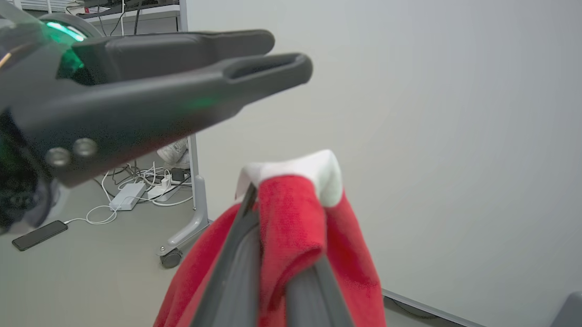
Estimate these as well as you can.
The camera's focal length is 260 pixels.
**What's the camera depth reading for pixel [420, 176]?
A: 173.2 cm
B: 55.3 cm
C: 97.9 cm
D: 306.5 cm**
B

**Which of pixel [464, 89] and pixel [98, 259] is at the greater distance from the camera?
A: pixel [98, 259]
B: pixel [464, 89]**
A

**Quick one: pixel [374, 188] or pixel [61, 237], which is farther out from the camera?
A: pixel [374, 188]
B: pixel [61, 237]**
B

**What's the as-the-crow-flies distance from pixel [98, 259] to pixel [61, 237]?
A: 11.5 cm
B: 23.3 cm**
B

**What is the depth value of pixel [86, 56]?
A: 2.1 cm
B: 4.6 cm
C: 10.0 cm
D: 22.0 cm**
C

